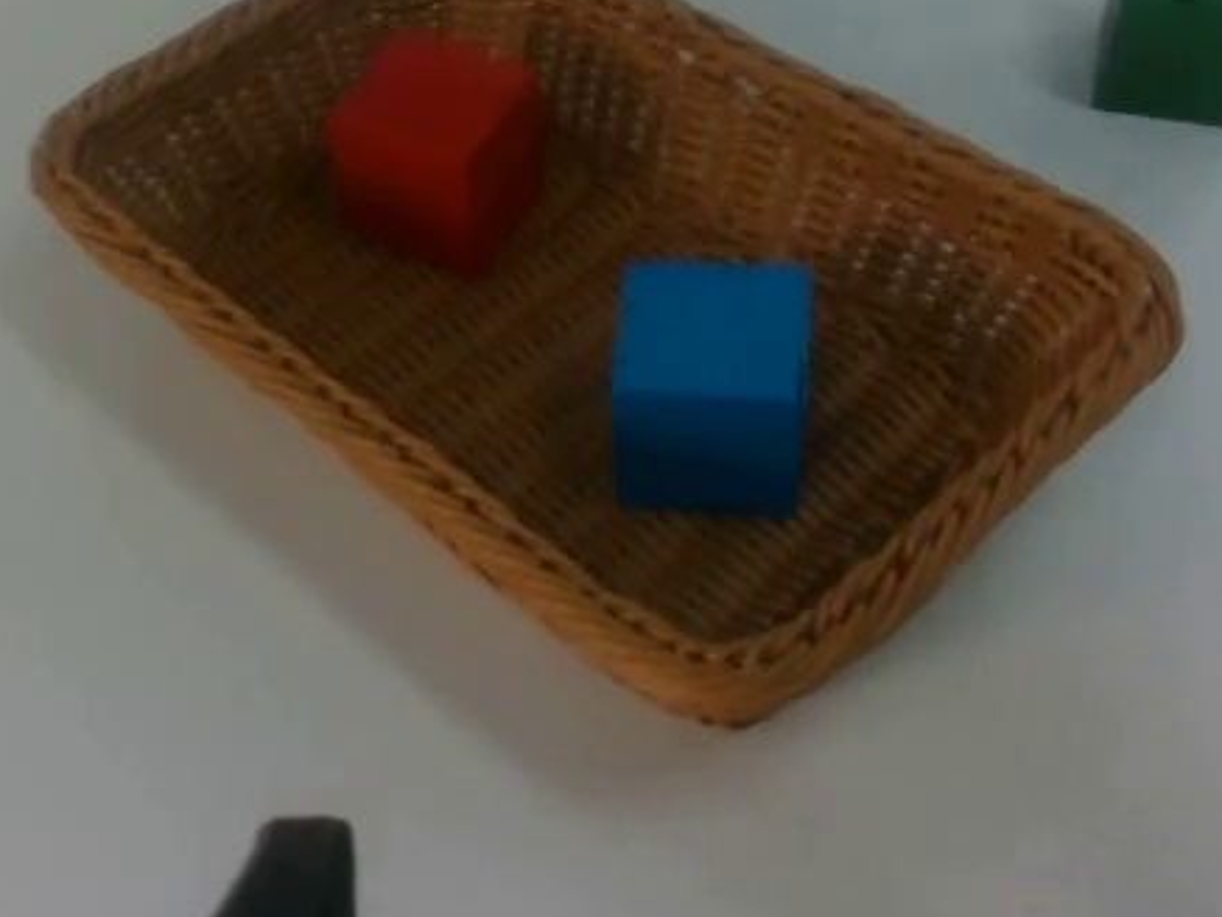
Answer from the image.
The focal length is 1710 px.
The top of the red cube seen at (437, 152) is 62 mm above the work surface.
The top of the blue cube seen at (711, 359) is 63 mm above the work surface.
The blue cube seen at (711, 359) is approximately 49 mm in width.
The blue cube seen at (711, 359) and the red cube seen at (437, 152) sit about 116 mm from each other.
